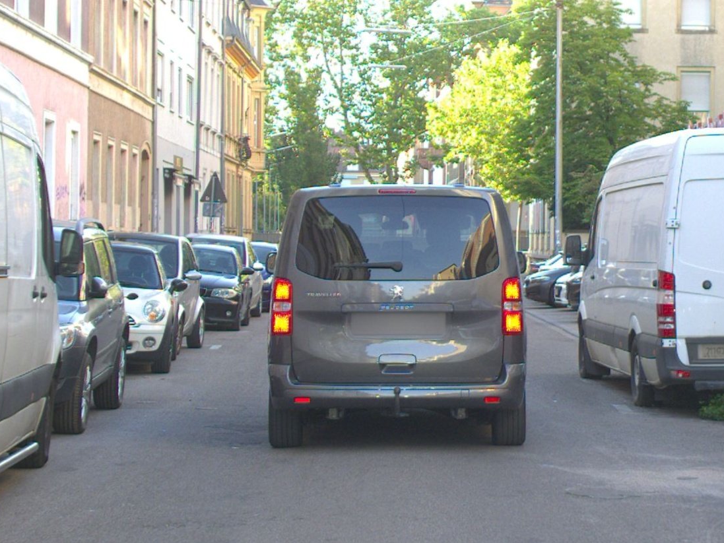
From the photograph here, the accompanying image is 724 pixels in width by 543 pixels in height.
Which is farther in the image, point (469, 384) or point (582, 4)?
point (582, 4)

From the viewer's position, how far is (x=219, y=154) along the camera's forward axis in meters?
72.2

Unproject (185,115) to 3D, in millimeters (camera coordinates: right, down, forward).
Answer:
(-4739, -4165, 60875)

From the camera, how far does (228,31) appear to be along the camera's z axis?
242 ft

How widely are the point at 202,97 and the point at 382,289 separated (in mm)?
51037

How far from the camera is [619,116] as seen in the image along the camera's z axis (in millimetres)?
75071

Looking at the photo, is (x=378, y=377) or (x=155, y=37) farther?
(x=155, y=37)

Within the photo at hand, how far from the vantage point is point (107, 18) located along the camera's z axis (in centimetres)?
4558

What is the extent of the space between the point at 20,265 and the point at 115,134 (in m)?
34.7

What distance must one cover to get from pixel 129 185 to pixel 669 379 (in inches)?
1220

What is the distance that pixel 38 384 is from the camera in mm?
13278

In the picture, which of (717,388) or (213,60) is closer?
(717,388)

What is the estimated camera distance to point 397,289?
15355 mm

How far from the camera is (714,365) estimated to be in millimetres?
19335

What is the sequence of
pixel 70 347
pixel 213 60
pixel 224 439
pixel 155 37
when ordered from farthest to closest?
pixel 213 60
pixel 155 37
pixel 224 439
pixel 70 347

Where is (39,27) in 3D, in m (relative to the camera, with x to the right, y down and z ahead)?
(-5.32, -4.01, 37.52)

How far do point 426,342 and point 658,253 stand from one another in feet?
18.7

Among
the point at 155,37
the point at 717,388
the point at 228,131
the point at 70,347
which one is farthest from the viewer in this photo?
the point at 228,131

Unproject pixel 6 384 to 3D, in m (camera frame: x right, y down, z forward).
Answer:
(-1.87, 0.59, 11.94)

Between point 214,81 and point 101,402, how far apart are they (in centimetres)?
5215

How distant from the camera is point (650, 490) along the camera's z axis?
13586 millimetres

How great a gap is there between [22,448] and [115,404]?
6.85 metres

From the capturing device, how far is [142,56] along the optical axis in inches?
2039
